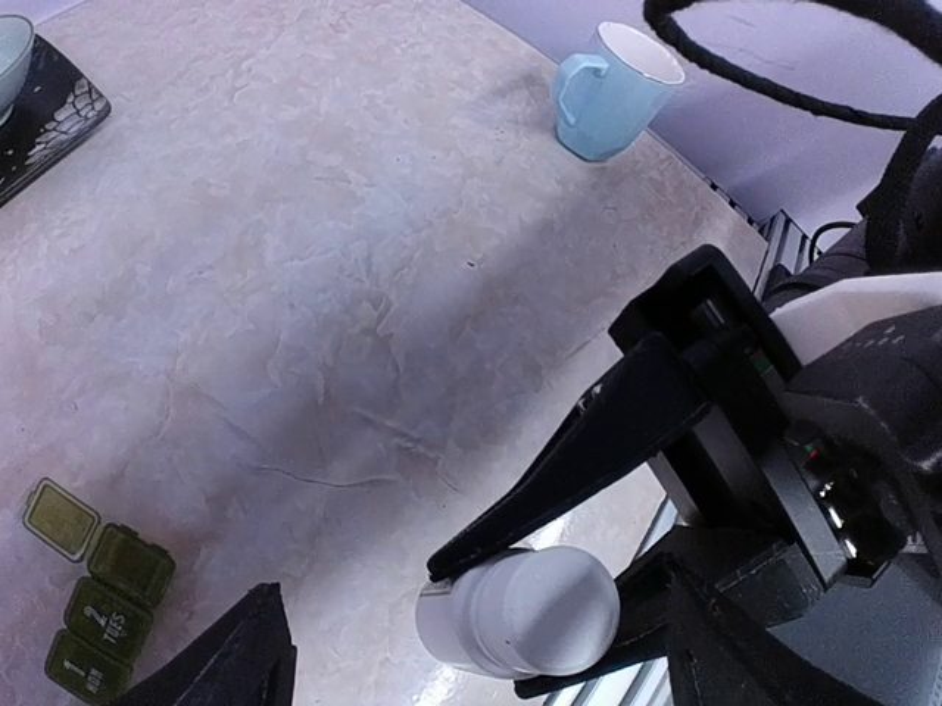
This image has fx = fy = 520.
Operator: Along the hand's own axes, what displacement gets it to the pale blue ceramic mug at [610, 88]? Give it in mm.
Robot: Head 107 mm to the right, 114 mm up and 348 mm forward.
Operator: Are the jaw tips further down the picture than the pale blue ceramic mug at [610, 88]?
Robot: Yes.
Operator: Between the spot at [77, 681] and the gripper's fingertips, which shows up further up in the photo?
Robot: The gripper's fingertips are further up in the photo.
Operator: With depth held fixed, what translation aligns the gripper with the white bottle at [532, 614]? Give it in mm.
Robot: Adjust 10 mm to the right and 0 mm down.
